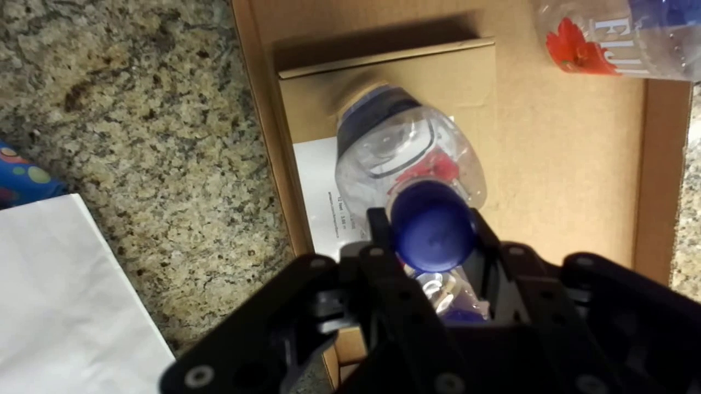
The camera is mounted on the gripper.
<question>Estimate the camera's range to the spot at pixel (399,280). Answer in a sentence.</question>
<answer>Seen from the camera, the spot at pixel (399,280) lies at a depth of 10.5 centimetres.</answer>
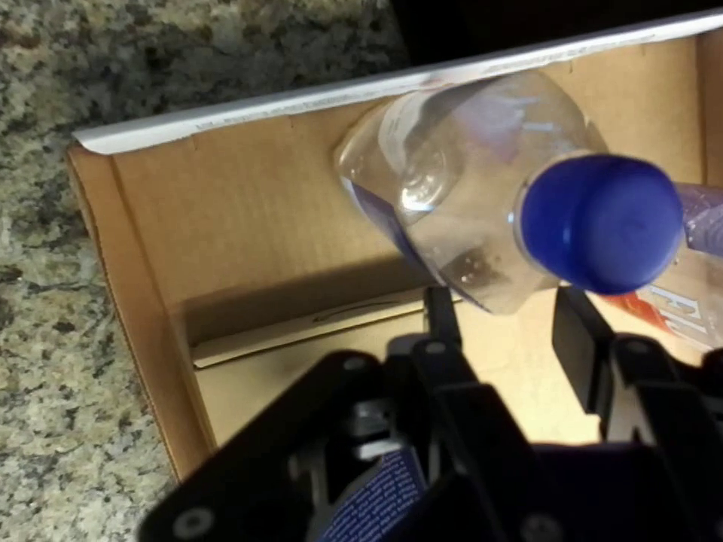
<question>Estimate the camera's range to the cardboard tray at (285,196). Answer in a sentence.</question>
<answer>Seen from the camera, the cardboard tray at (285,196) lies at a depth of 27.4 centimetres.</answer>
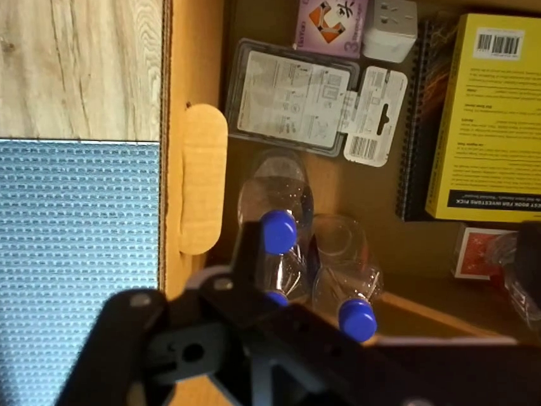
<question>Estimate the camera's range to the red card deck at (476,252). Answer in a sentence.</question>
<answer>Seen from the camera, the red card deck at (476,252) lies at a depth of 52.6 centimetres.</answer>
